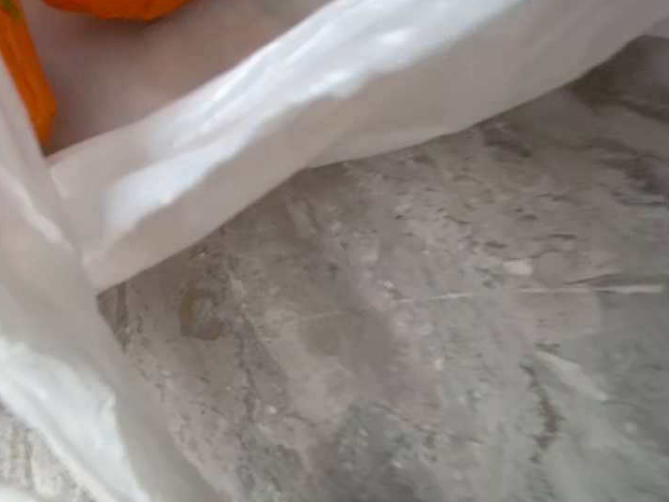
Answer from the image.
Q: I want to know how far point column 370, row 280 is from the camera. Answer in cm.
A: Around 15.9 cm.
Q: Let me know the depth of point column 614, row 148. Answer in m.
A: Around 0.175 m.
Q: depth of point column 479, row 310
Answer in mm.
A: 155 mm or so.
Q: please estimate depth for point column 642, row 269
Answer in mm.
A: Roughly 159 mm.
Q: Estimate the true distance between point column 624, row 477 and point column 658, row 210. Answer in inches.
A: I'd say 2.4 in.
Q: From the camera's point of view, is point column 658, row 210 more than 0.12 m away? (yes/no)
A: Yes.
